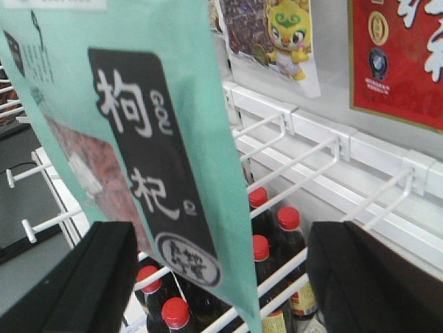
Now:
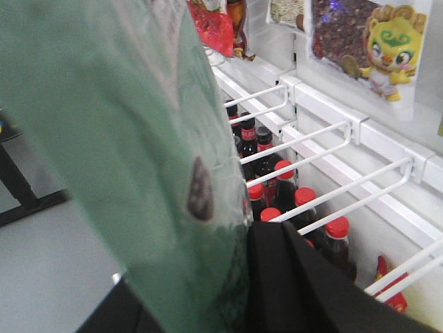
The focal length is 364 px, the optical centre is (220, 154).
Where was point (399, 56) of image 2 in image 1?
[294, 35]
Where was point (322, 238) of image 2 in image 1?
[279, 234]
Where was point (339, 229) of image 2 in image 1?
[290, 220]
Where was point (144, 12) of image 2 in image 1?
out of view
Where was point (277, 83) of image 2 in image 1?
hidden
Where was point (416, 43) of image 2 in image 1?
[306, 22]
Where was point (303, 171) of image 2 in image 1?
[255, 173]
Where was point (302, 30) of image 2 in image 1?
[221, 31]
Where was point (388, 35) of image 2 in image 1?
[281, 17]
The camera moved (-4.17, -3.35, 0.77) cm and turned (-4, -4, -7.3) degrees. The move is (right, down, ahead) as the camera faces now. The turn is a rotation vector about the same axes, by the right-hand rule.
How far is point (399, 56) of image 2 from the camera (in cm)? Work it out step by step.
In image 1: (294, 35)
Lens distortion: small
With the camera's turn undone = (294, 35) rotated by (4, 4, 7.3) degrees = (340, 16)
Disparity in x = 340 - 399 = -59 px
Pixels from centre = 340 - 220 = 120 px
Depth = (focal length × move right - pixels from centre × move ahead) / disparity = (364 × (-4.17) - 120 × 0.77) / (-59) = (-1517.88 - 92.4) / (-59) = -1610.28 / (-59) = 27.3 cm
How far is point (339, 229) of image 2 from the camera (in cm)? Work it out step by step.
In image 1: (290, 220)
Lens distortion: small
With the camera's turn undone = (290, 220) rotated by (4, 4, 7.3) degrees = (308, 205)
Disparity in x = 308 - 339 = -31 px
Pixels from centre = 308 - 220 = 88 px
Depth = (focal length × move right - pixels from centre × move ahead) / disparity = (364 × (-4.17) - 88 × 0.77) / (-31) = (-1517.88 - 67.76) / (-31) = -1585.64 / (-31) = 51.1 cm
